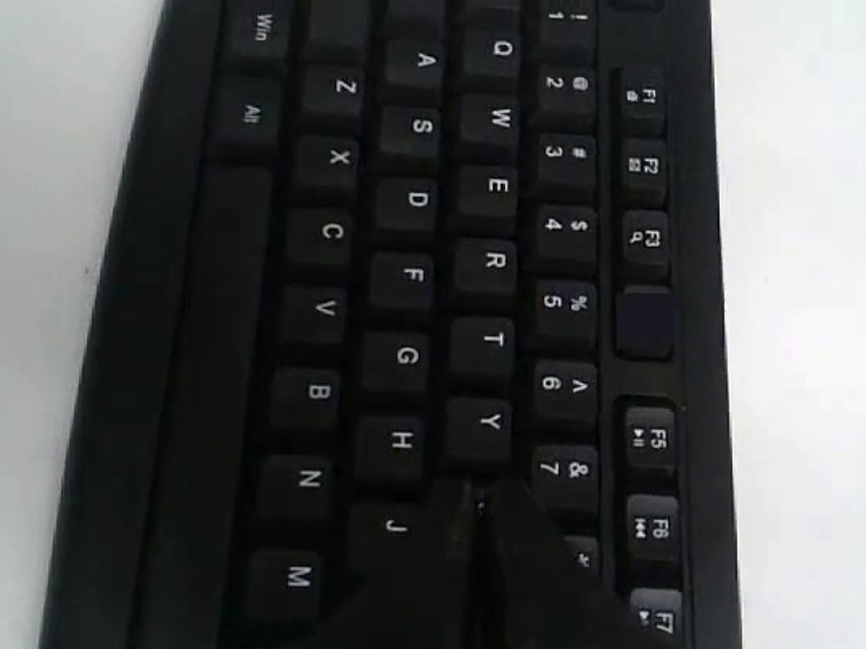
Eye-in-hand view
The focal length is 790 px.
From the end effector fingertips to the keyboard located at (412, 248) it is 0.088m.
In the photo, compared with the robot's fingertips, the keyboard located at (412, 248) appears higher.
